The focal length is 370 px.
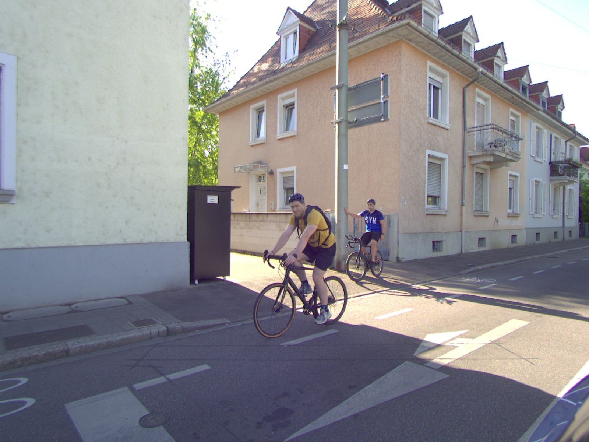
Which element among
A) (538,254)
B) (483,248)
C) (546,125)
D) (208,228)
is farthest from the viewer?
(546,125)

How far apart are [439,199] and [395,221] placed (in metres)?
3.47

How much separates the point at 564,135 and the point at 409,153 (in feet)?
64.7

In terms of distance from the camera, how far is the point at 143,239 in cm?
656

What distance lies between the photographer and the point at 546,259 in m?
14.3

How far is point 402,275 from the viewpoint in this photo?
9.66 m

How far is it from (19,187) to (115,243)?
1609mm

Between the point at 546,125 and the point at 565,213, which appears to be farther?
the point at 565,213

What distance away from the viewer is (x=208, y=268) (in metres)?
7.52

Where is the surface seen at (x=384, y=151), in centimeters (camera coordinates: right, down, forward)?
(308, -231, 1273)

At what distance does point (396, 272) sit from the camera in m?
10.1

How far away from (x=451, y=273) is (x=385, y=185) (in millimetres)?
3671

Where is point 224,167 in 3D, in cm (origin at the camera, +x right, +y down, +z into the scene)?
(-396, -293, 2036)

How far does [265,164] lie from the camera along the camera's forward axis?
17.3m

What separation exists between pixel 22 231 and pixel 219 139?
16.1 m

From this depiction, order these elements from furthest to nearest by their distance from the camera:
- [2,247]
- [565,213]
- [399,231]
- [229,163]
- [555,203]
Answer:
1. [565,213]
2. [555,203]
3. [229,163]
4. [399,231]
5. [2,247]

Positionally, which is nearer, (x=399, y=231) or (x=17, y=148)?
(x=17, y=148)

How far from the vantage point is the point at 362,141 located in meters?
13.3

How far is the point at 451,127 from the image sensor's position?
574 inches

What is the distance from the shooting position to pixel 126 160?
633 cm

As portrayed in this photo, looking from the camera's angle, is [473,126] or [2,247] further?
[473,126]

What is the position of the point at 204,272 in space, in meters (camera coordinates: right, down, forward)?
(-1.86, 1.02, 7.40)

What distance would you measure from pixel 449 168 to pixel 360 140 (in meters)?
3.89
